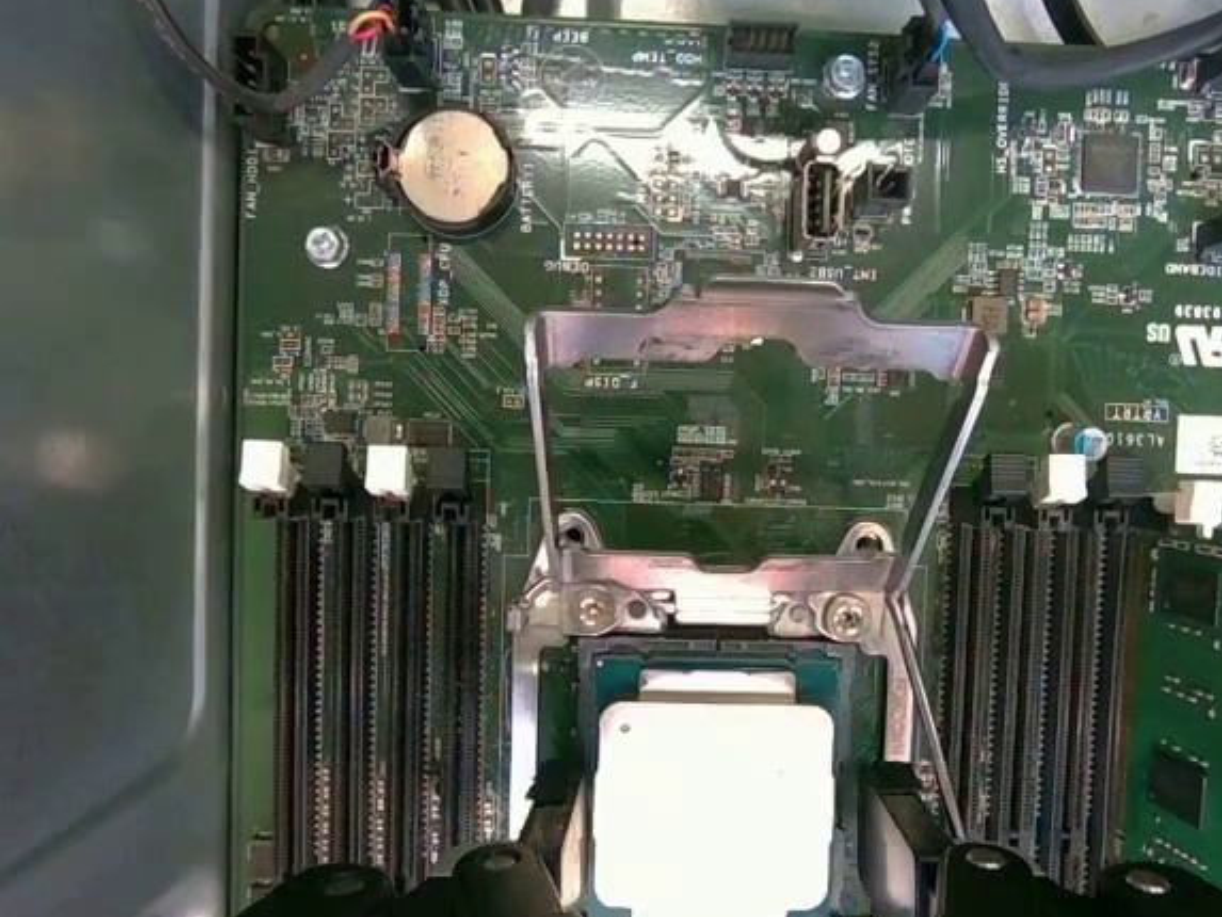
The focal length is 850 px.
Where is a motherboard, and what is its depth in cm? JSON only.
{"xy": [1069, 265], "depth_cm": 16.0}
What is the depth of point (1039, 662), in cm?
16.0
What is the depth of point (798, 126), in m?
0.158
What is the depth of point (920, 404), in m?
0.160
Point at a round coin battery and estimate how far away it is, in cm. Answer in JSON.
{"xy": [455, 171], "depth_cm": 15.0}
